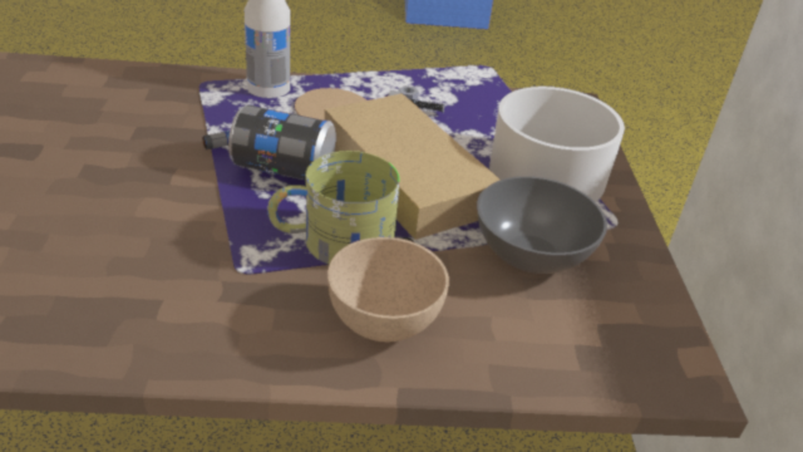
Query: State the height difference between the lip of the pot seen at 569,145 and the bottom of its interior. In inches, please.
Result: around 3.1 inches
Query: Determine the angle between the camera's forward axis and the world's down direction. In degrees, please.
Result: around 52°
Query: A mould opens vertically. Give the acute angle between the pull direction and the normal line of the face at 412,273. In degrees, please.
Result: around 66°
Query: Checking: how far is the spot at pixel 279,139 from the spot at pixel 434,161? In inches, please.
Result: around 7.2 inches
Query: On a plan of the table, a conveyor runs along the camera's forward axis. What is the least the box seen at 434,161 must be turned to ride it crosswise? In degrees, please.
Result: around 59°
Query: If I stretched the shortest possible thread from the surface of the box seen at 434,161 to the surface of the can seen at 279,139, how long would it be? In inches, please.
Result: around 0.5 inches
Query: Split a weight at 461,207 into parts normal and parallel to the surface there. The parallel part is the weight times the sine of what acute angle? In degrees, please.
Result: around 90°
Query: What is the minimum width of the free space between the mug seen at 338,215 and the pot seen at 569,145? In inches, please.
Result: around 6.6 inches
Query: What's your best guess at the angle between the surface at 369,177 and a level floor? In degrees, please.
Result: around 90°
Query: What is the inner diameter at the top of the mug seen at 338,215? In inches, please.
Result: around 3.7 inches
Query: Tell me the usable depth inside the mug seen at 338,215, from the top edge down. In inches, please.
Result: around 3.1 inches
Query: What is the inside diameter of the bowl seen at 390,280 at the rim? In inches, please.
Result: around 4.2 inches
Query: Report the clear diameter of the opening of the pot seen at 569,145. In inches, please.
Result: around 5.6 inches
